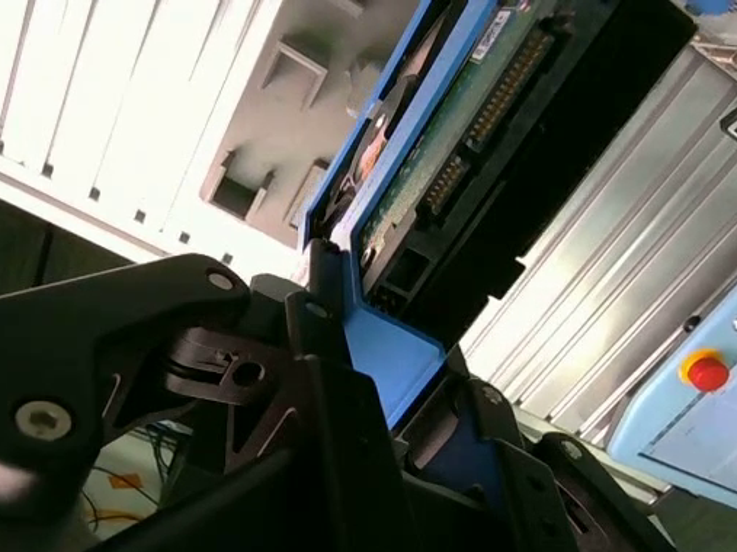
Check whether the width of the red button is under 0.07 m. yep
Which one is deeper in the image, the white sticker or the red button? the red button
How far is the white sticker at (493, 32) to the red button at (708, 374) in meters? about 0.464 m
